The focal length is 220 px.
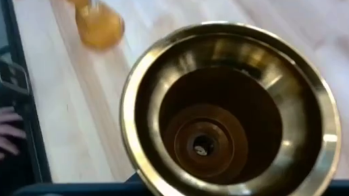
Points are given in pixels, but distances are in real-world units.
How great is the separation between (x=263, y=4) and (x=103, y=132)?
279mm

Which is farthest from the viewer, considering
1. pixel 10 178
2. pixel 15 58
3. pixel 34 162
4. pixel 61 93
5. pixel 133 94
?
pixel 10 178

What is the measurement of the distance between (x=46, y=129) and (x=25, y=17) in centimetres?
21.1

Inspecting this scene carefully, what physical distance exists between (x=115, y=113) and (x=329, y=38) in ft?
0.944

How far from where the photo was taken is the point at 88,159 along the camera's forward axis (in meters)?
0.268

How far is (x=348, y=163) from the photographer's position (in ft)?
0.734

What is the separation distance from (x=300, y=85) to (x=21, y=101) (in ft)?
1.127

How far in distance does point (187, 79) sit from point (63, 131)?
25.2 centimetres

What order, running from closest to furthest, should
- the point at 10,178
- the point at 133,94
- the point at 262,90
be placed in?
1. the point at 133,94
2. the point at 262,90
3. the point at 10,178

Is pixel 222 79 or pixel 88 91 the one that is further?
pixel 88 91

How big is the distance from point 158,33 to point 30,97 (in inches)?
8.05

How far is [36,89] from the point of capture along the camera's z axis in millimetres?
316

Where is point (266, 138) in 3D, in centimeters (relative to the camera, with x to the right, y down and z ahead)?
(3.8, 1.7, 8.9)

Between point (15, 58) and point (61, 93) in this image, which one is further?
point (15, 58)

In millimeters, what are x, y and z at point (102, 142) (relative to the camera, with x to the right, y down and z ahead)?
(-90, 56, 273)

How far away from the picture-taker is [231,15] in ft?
1.012

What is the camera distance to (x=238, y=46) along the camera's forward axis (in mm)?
85

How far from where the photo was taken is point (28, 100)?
309mm

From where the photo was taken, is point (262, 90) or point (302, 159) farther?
point (262, 90)

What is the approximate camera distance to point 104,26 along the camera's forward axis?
0.305 meters

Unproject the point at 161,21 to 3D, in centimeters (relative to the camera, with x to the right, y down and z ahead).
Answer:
(-1.9, -11.3, 32.4)

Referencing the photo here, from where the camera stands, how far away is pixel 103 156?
0.267 metres

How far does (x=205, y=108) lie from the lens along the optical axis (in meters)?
0.105
